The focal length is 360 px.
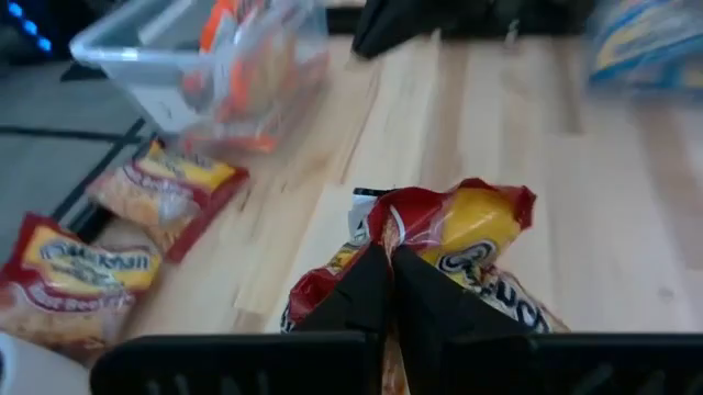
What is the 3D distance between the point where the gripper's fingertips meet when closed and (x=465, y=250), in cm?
2.6

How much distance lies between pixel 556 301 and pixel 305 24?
39.8 centimetres

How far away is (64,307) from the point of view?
0.285 metres

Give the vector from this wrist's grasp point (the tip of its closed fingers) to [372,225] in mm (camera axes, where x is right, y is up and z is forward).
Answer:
(-4, 11, 6)

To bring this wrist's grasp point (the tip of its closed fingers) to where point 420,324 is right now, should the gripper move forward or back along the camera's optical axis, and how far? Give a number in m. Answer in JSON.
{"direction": "back", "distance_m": 0.037}

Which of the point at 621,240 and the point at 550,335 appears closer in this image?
the point at 550,335

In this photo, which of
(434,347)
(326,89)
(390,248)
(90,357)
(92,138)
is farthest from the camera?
(92,138)

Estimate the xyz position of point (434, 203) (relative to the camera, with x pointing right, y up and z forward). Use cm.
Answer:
(2.7, -0.1, 12.0)

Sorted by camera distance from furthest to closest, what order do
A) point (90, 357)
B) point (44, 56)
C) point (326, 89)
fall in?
point (44, 56) → point (326, 89) → point (90, 357)

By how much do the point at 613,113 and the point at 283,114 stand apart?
38.7cm

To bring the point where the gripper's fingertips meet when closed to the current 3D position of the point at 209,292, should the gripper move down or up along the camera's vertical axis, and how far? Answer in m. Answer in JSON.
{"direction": "down", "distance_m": 0.066}

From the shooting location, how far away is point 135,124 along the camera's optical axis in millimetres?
2271

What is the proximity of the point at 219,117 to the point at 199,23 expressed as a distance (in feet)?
0.599

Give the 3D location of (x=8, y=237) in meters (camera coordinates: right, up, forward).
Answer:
(-1.758, -0.187, 1.784)

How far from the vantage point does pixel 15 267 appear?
0.309m

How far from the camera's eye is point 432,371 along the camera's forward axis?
66 mm

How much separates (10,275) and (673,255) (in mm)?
565

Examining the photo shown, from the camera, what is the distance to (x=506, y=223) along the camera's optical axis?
11.9cm

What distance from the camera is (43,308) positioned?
0.922 feet

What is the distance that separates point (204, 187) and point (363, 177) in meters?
0.169

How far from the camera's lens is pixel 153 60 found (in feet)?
1.034

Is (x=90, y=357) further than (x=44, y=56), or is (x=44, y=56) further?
(x=44, y=56)

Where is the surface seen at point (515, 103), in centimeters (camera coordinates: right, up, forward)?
(20.2, 12.2, 44.5)

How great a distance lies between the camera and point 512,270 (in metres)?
0.304

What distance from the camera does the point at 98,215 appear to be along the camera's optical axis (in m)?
0.394

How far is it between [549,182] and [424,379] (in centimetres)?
34.5

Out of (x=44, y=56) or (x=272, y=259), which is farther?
(x=44, y=56)
